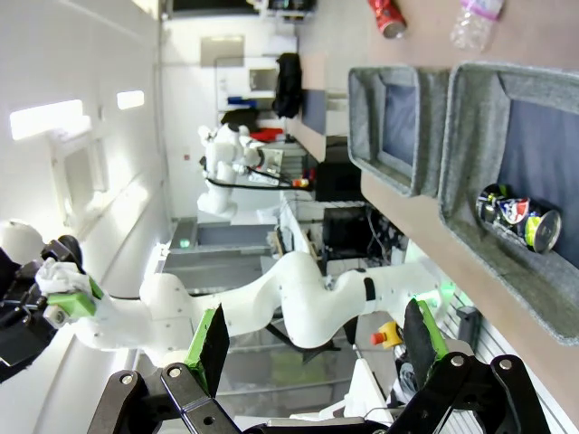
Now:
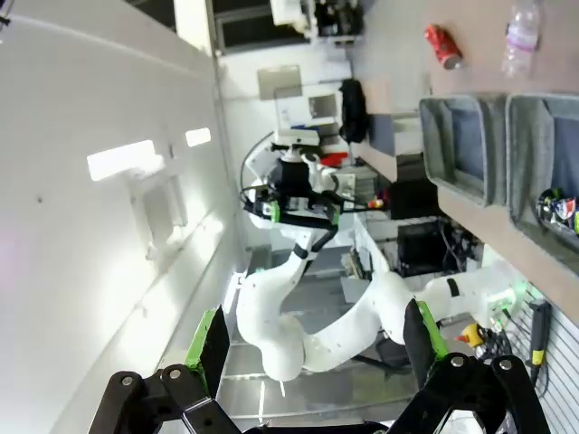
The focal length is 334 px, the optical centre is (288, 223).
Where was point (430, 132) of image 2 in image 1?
[357, 107]
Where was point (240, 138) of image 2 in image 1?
[174, 105]
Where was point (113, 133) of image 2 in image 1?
[41, 90]
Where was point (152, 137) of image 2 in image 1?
[82, 97]
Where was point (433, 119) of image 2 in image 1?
[363, 93]
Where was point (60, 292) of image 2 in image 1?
out of view
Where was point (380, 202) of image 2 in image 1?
[305, 182]
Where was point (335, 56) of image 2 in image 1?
[283, 31]
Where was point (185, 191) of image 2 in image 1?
[109, 155]
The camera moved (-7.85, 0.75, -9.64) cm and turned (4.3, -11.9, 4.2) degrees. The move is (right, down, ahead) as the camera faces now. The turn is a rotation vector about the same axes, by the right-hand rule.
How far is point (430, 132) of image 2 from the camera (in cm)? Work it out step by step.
Match in image 1: (357, 107)
Lens distortion: too large to triangulate
Depth by eye ≈ 77.4 cm
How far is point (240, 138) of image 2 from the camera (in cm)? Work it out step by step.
Match in image 1: (174, 105)
Lens distortion: too large to triangulate
Depth by eye ≈ 579.2 cm
